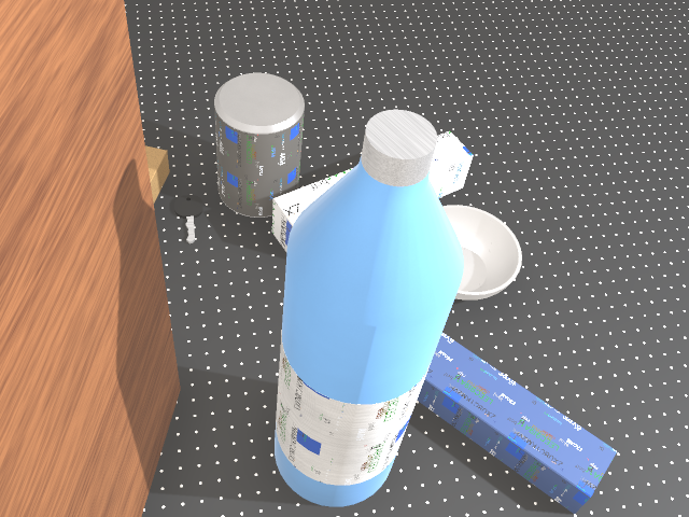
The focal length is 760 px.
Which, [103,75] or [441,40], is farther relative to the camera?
[441,40]

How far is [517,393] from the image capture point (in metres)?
0.560

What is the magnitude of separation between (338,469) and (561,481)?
16.5 centimetres

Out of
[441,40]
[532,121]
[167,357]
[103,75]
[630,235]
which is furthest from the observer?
[441,40]

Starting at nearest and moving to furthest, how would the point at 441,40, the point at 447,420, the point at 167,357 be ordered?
the point at 167,357, the point at 447,420, the point at 441,40

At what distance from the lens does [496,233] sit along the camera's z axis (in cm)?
67.2

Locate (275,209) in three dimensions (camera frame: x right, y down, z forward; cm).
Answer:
(-5.9, -4.2, 64.7)

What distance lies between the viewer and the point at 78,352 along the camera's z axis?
0.328 metres

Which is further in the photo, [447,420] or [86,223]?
[447,420]

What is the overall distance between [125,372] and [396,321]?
159 millimetres

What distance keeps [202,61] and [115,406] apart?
0.503 m

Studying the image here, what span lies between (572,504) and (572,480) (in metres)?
0.026

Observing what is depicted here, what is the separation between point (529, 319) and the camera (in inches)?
25.42

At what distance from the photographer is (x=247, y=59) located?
0.822 meters

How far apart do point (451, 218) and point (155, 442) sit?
1.054 ft

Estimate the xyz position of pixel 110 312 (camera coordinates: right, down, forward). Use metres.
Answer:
(-0.113, 0.026, 0.365)

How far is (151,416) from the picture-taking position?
19.28 inches

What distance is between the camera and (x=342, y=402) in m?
0.407

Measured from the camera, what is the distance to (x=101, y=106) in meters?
0.306

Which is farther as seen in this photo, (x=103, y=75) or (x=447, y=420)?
(x=447, y=420)

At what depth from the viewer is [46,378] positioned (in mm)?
297

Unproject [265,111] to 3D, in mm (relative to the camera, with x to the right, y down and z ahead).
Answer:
(-64, -119, 610)

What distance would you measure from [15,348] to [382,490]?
1.112 ft
